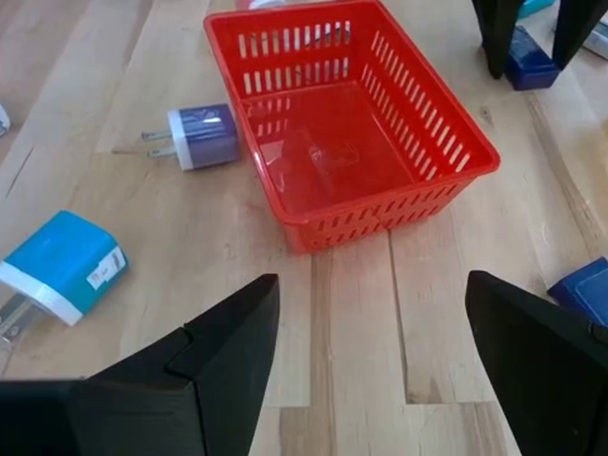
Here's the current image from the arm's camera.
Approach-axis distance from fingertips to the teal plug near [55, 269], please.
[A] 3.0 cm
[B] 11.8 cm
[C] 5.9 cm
C

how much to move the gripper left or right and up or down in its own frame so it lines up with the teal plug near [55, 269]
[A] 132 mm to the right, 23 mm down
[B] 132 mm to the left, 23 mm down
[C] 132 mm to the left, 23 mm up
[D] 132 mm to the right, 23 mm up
B

